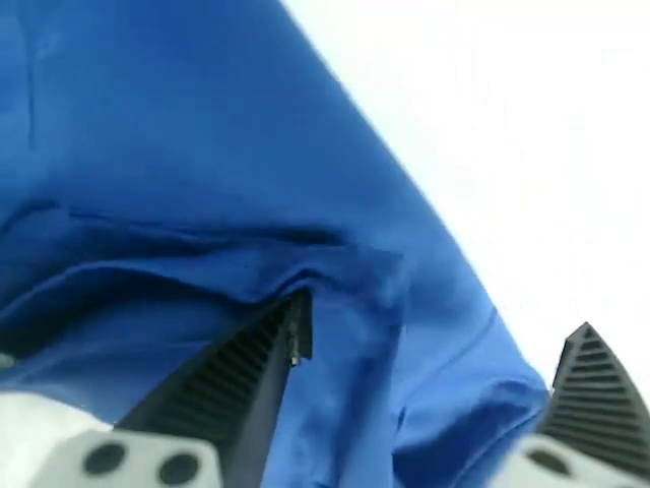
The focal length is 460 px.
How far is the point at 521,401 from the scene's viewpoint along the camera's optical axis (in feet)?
0.512

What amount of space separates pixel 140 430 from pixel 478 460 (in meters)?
0.119

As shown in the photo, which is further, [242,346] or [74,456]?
[242,346]

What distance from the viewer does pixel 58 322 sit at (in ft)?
0.442

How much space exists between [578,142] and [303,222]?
3.88 inches

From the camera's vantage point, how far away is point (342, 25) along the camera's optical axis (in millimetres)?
144

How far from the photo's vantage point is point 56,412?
14.7 centimetres

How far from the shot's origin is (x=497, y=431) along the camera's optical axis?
156 mm

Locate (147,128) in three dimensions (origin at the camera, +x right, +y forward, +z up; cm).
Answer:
(-5.3, 13.0, 3.3)

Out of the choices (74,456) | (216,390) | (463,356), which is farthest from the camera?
(463,356)

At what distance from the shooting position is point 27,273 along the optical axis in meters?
0.132

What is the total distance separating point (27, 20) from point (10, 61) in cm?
1.2

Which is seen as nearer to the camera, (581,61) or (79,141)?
(79,141)

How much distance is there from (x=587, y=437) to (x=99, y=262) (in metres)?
0.126

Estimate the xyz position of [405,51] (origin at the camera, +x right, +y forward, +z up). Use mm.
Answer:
(22, 147, 62)

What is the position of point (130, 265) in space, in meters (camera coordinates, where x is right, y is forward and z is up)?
(-0.059, 0.132, -0.006)

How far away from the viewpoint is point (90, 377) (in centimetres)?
13.1

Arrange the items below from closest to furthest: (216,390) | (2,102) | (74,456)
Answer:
1. (74,456)
2. (216,390)
3. (2,102)

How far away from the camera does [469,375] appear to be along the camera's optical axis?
0.154 meters

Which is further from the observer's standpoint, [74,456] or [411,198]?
[411,198]

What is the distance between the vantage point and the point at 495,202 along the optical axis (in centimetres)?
15.7

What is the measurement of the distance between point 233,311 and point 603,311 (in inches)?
5.15

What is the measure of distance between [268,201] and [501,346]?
0.090 metres
